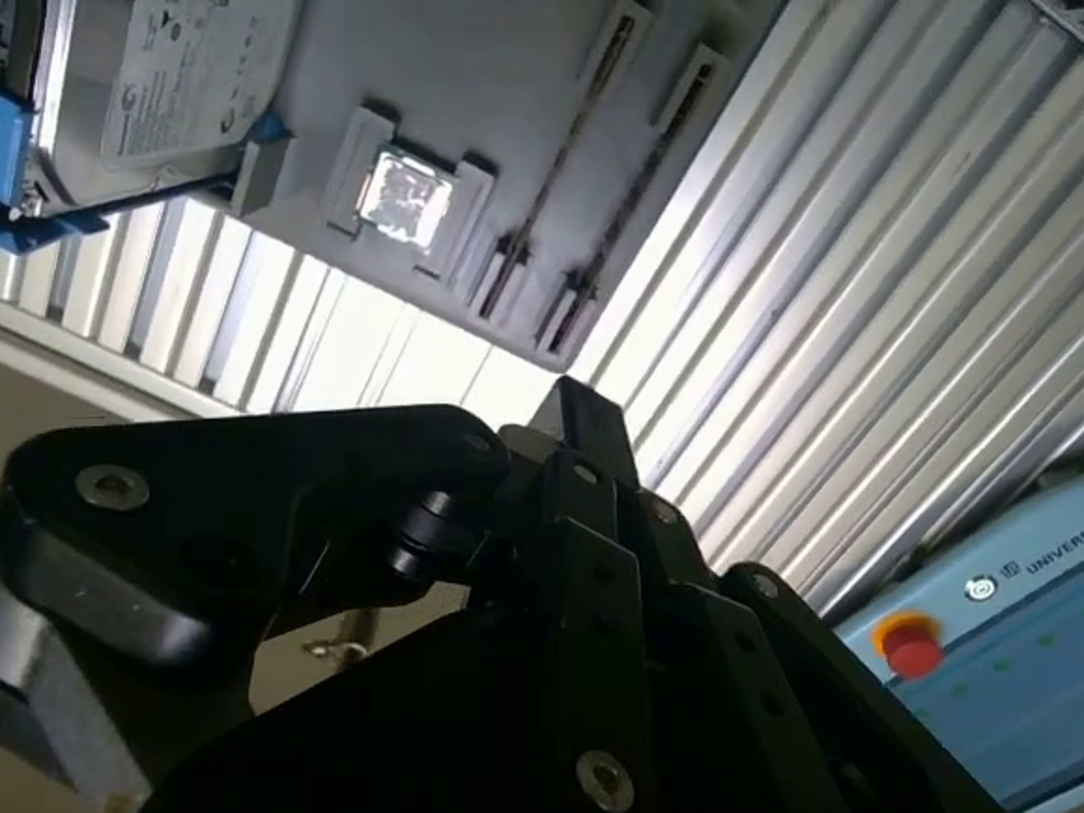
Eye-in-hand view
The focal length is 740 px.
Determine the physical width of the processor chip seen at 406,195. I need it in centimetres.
roughly 3.7 centimeters
